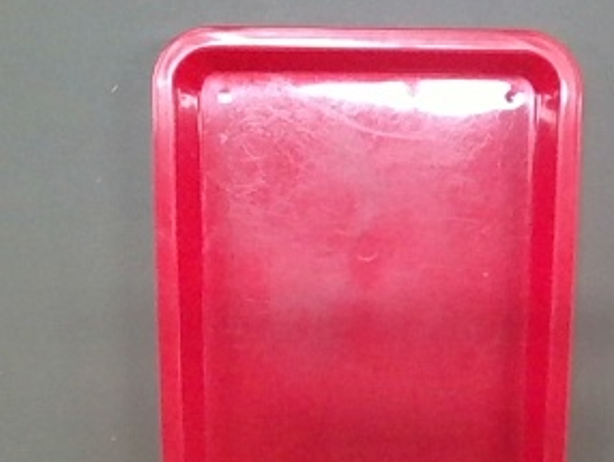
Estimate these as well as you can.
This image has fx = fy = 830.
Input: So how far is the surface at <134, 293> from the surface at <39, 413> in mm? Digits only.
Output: 109
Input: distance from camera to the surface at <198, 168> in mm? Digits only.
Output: 553
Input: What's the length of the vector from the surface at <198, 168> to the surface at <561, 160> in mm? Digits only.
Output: 232
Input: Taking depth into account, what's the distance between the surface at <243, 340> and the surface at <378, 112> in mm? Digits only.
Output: 176
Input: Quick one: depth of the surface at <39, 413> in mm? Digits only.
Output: 582
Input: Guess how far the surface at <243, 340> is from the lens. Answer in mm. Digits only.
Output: 563
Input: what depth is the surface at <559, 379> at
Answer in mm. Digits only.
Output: 522
